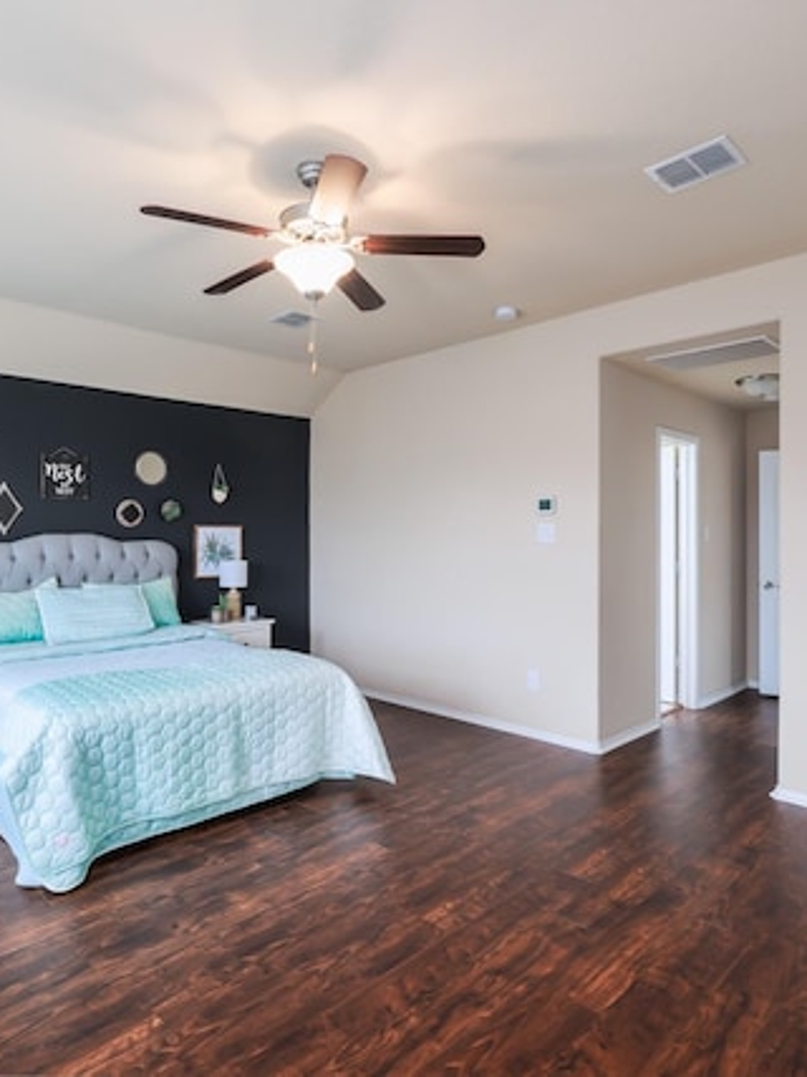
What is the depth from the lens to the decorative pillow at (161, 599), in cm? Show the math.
Edge pixels: (154, 578), (170, 626)
Real size across the view ≈ 35.4 cm
Size in the image = sqrt((170 - 154)^2 + (626 - 578)^2) = 51 px
Focal length ≈ 700 px
Distance from the camera = focal length * real size / size in the image = 700 * 35.4 / 51 = 485.9 cm
